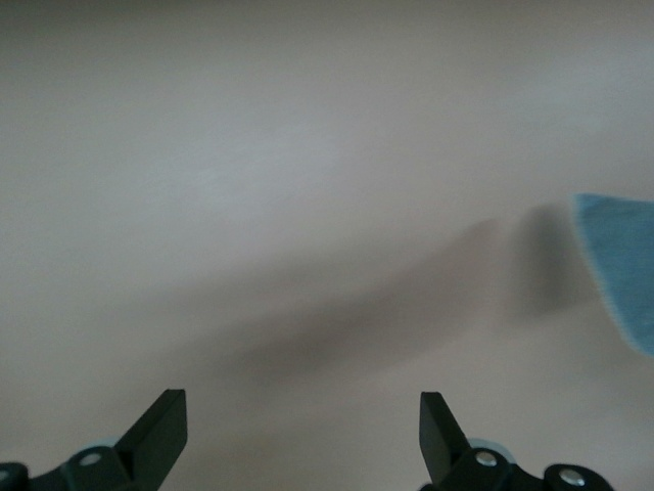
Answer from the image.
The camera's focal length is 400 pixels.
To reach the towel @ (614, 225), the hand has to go right.
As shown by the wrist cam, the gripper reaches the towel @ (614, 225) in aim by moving up.
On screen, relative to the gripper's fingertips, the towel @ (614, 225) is higher.
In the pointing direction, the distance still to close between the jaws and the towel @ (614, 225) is 26.8 centimeters.
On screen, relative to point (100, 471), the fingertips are higher.
